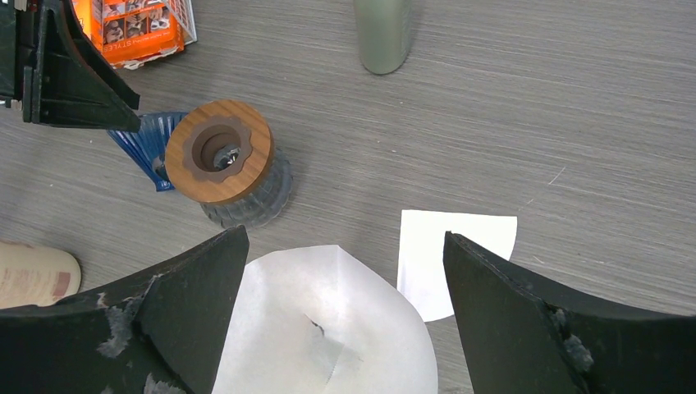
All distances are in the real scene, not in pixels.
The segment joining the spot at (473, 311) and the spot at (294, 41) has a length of 17.9 in.
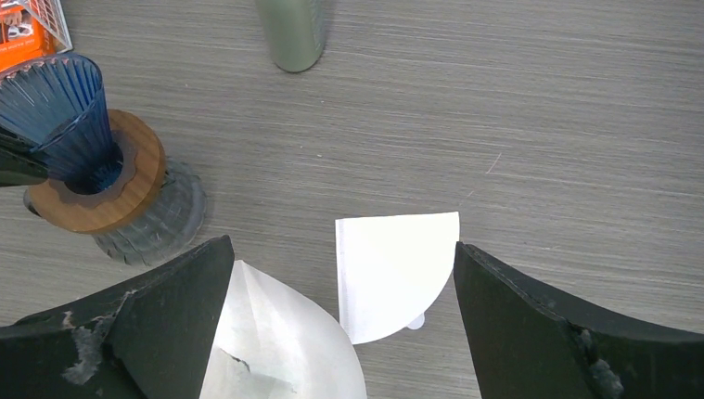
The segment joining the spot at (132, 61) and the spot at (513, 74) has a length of 17.1 in.
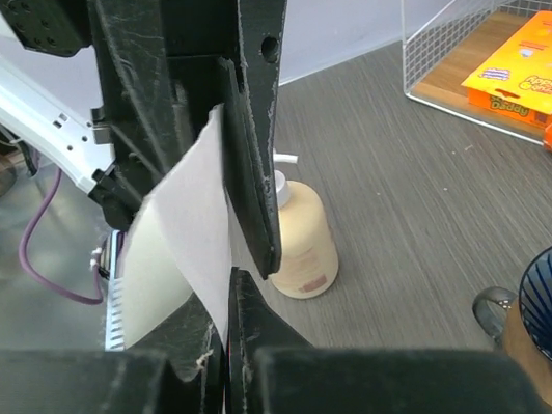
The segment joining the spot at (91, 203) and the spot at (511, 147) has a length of 22.7 in.
